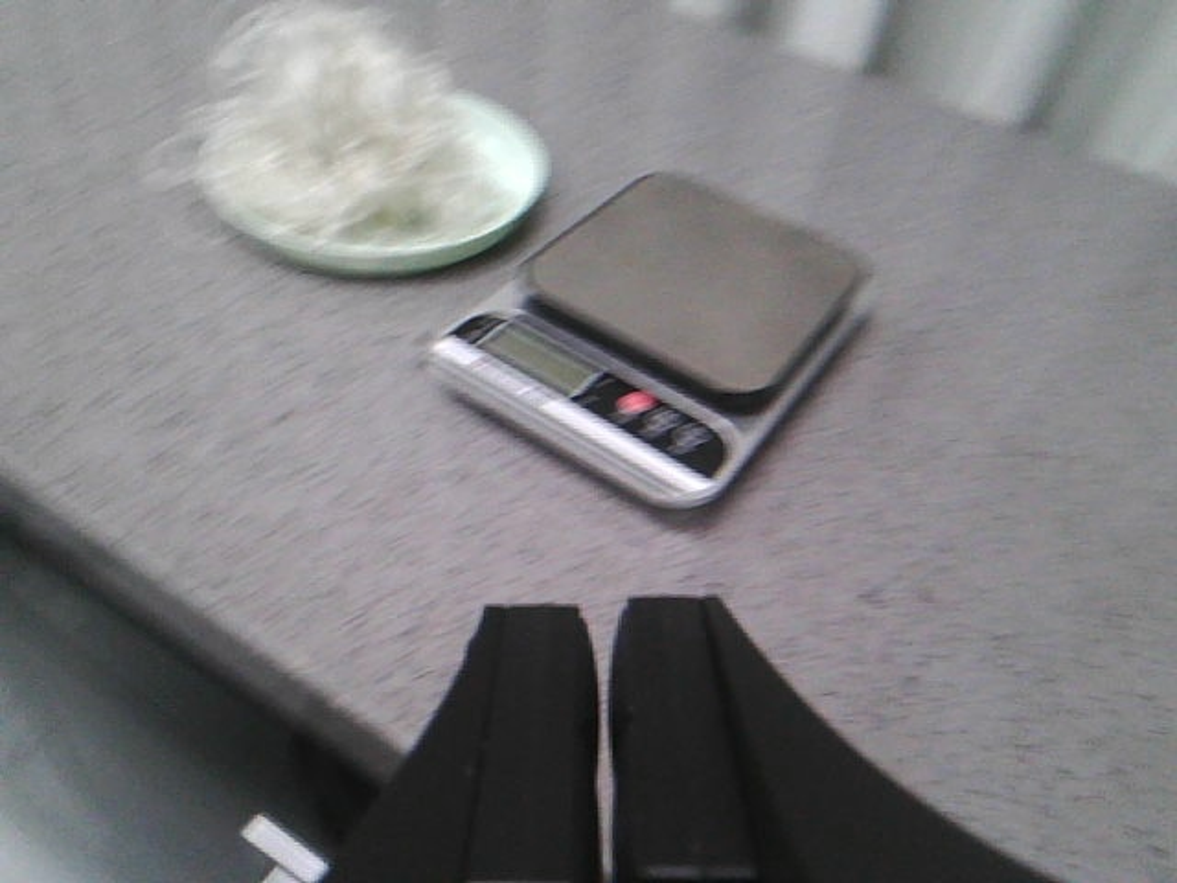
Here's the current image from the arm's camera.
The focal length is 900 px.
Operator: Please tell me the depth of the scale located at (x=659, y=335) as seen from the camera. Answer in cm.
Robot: 40.5
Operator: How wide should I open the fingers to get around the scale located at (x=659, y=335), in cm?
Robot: 14.3
